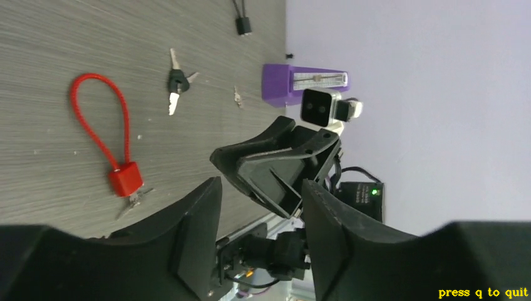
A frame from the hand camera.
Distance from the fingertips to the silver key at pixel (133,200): 25.9 cm.
